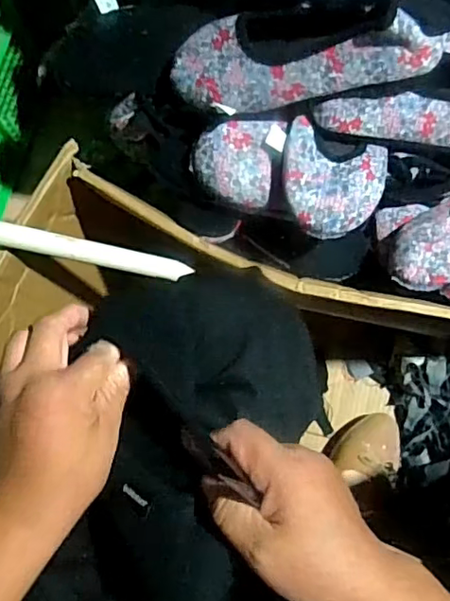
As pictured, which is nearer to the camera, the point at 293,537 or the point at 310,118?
the point at 293,537

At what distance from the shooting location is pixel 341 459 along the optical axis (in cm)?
73.7

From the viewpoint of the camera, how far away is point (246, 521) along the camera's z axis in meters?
0.31

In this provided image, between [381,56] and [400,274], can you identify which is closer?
[381,56]

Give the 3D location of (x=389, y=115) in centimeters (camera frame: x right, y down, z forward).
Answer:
(16.5, -18.4, 56.4)

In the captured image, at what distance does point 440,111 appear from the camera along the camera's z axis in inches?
22.04

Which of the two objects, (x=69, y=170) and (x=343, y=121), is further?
(x=69, y=170)

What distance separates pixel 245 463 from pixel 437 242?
379 millimetres

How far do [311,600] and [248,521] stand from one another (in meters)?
0.05

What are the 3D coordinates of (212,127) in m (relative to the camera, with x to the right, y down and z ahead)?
(-0.012, -0.176, 0.584)

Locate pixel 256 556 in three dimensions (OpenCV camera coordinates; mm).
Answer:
(17, 135, 299)

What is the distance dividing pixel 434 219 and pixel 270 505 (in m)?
0.40

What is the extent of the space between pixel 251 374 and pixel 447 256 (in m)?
0.30

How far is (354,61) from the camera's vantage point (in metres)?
0.52

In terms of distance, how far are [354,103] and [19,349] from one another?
39.4cm

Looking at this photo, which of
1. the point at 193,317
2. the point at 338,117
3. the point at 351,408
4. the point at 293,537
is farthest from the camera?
the point at 351,408

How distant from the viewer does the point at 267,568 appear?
29.7 centimetres

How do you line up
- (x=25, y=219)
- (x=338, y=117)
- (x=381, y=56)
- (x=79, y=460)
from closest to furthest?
(x=79, y=460) → (x=381, y=56) → (x=338, y=117) → (x=25, y=219)

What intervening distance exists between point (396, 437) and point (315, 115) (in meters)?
0.45

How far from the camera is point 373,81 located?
0.53 meters

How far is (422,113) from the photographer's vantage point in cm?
56.1

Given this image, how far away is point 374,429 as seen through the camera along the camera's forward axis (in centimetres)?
76.5

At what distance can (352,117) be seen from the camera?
0.57 m
